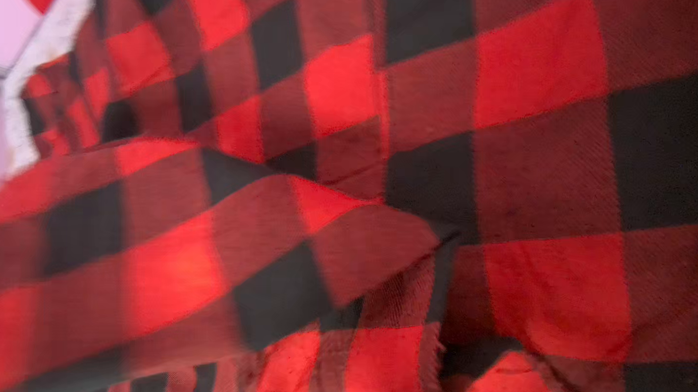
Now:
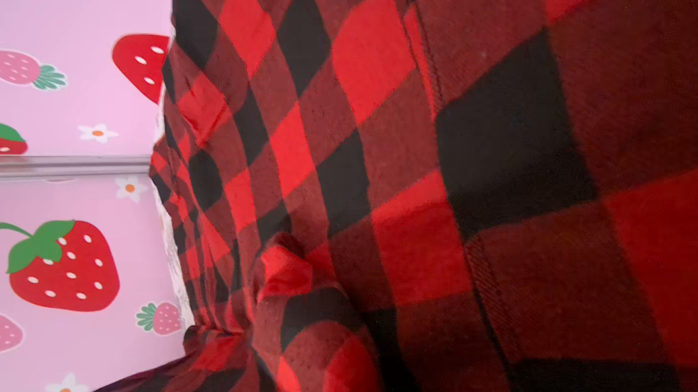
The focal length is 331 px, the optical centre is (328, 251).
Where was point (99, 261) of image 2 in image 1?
out of view
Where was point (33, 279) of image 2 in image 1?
out of view
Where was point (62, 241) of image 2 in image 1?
out of view
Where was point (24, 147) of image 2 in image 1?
out of view
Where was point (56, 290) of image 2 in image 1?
out of view
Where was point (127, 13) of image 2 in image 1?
out of view
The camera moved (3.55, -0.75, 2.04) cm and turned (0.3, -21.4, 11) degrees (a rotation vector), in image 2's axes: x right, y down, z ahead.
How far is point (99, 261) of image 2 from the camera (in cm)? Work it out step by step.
Match in image 1: out of view, so can't triangulate
Estimated depth ≈ 67.2 cm
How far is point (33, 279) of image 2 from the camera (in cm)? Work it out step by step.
Match in image 1: out of view, so can't triangulate
Estimated depth ≈ 61.4 cm
